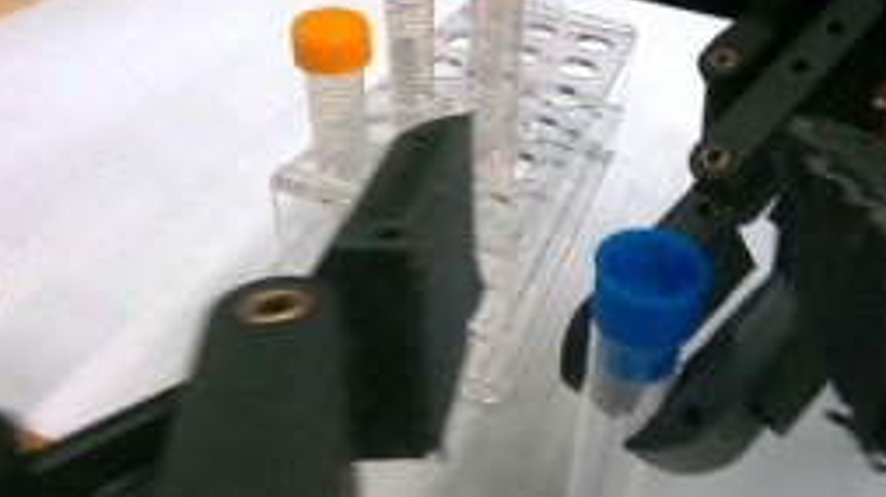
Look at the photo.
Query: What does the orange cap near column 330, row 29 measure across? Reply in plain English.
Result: The width across the orange cap near column 330, row 29 works out to 2.0 centimetres.
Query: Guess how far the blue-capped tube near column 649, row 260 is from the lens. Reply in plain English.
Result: Looking through the camera, the blue-capped tube near column 649, row 260 is about 11.3 centimetres away.
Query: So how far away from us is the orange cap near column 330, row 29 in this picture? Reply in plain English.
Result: The orange cap near column 330, row 29 appears at a camera distance of 20.6 centimetres.
